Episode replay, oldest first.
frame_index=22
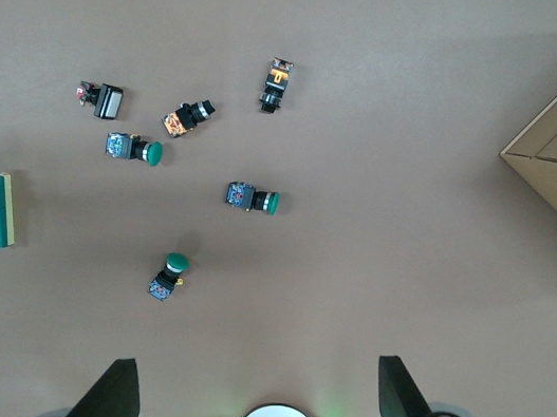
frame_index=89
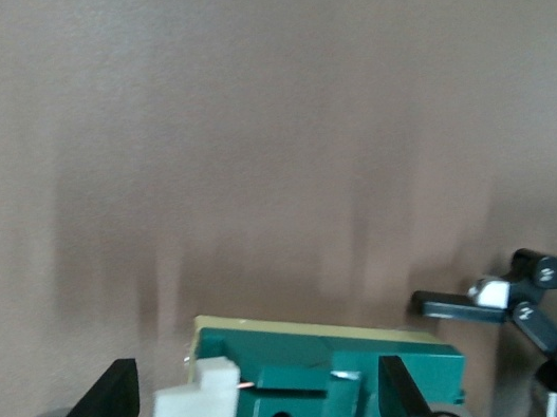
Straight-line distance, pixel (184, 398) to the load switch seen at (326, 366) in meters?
0.050 metres
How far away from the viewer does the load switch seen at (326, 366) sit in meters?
0.145 metres
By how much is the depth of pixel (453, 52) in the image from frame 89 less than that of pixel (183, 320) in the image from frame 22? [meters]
0.515 metres
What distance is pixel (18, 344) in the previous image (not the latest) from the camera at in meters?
0.750 metres
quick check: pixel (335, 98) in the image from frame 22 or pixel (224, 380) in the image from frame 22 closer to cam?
pixel (335, 98) in the image from frame 22
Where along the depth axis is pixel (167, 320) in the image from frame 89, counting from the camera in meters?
0.175 metres
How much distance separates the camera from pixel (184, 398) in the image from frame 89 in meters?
0.129 metres
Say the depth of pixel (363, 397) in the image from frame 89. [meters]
0.163 metres
